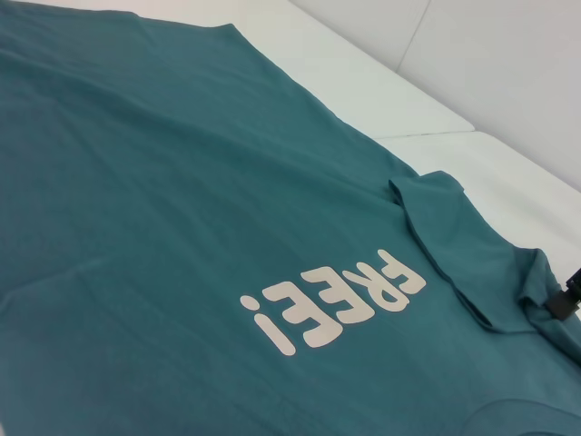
If you measured straight from the point at column 497, row 246 to the point at column 455, row 298 with a ruler, what would you get in m? Round it.
About 0.11 metres
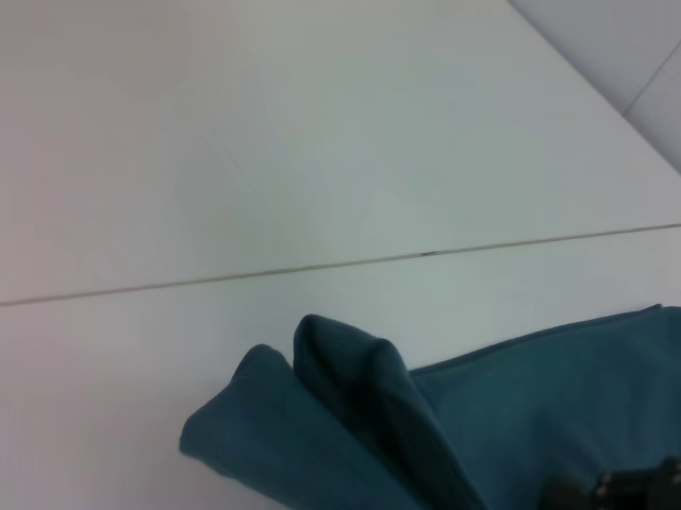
If you measured straight from the point at column 345, row 209 to the point at column 462, row 296 with a ruler, what would you get in m? Round it.
About 0.11 metres
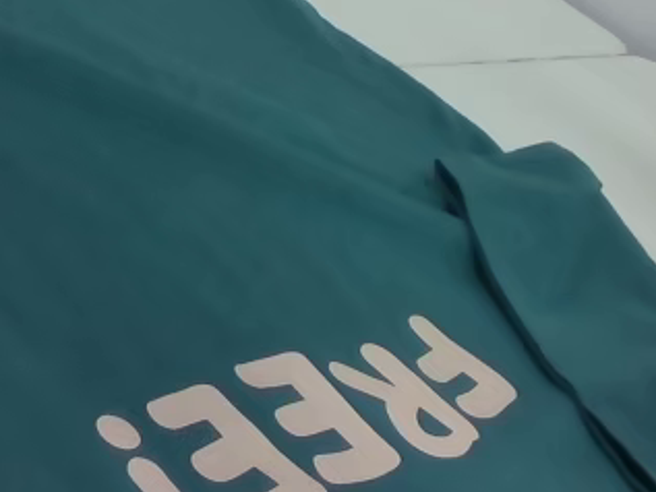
If you measured straight from the point at column 185, row 383 to the point at column 518, row 160 with a ruler, what would you get in m? Round it.
About 0.24 metres
